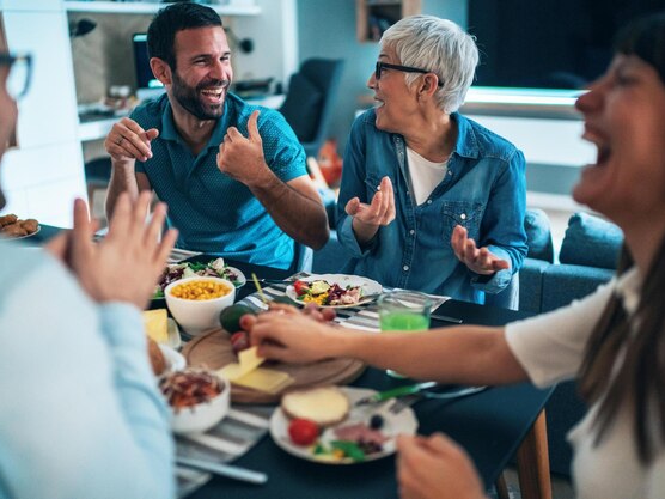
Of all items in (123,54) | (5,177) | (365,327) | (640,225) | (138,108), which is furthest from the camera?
(123,54)

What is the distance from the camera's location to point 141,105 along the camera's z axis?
7.67ft

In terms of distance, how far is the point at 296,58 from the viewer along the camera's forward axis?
5.71 meters

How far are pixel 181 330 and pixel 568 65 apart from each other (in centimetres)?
454

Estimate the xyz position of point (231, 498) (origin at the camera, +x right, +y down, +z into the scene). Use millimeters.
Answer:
(-131, 322, 870)

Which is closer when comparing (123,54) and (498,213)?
(498,213)

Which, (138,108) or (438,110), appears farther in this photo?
(138,108)

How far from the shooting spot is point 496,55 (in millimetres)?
5367

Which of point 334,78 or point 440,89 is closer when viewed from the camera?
point 440,89

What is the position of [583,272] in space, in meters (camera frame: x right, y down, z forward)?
(0.76, 0.07, 2.06)

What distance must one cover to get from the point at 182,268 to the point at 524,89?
4326 millimetres

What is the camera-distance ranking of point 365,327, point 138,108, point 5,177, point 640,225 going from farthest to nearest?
1. point 5,177
2. point 138,108
3. point 365,327
4. point 640,225

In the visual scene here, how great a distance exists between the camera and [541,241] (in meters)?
2.24

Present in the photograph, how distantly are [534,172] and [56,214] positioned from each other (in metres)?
3.63

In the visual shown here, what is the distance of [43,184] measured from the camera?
154 inches

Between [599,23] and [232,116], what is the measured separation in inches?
147

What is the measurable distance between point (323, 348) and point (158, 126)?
1.36m

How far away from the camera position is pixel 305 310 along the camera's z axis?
1354 mm

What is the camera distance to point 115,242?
88 cm

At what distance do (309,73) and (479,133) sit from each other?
332 cm

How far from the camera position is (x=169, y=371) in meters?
1.08

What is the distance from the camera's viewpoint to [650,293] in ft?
2.82

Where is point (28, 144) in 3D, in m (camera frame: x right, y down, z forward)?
(-1.72, -0.59, 3.76)
